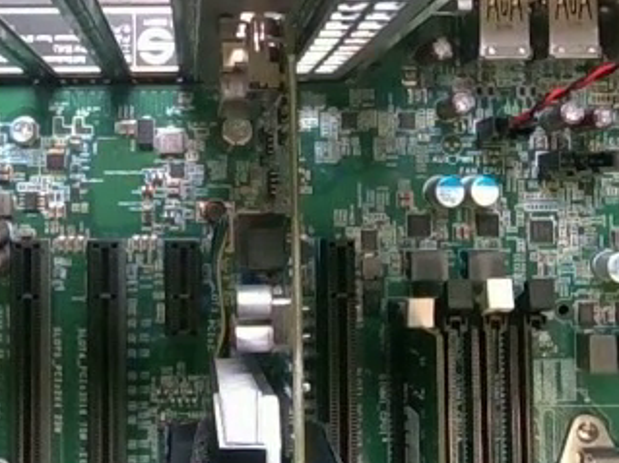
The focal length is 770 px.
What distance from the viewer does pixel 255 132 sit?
0.21 metres

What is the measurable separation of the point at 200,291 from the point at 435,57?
0.09 meters

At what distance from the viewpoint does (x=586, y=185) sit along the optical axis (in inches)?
8.82

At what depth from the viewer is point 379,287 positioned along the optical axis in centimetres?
21.7

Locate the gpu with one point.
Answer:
(251,270)

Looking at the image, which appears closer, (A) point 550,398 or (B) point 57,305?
(B) point 57,305

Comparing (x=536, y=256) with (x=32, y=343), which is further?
(x=536, y=256)

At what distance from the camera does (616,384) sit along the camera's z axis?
22.6cm

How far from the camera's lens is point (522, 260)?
22.2 centimetres

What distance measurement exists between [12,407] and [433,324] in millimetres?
114

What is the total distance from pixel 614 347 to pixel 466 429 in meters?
0.04

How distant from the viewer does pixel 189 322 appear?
0.21 m

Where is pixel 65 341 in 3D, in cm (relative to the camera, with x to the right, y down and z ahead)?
(-6.7, 3.0, 20.4)

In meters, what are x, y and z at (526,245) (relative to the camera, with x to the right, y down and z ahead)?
(0.058, 0.003, 0.222)

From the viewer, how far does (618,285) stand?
226mm

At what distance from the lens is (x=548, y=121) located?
21.7cm

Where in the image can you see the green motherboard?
(94, 173)

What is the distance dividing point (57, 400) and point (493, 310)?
11.6 centimetres
